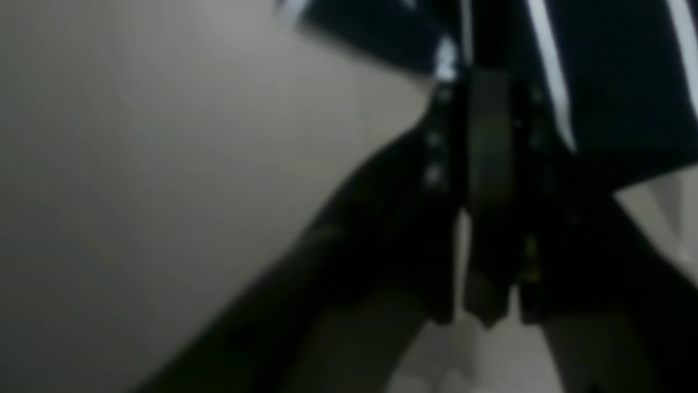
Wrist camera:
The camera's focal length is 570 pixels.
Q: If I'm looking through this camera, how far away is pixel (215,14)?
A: 0.249 m
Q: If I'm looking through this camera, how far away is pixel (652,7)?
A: 0.137 m
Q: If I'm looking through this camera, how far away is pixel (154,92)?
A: 0.289 m
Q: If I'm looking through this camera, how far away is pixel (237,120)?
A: 0.263 m
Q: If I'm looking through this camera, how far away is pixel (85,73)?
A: 0.313 m
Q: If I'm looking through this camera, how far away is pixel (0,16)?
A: 0.337 m
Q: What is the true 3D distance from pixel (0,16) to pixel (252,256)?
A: 0.190 m
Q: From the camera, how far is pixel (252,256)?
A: 0.290 m
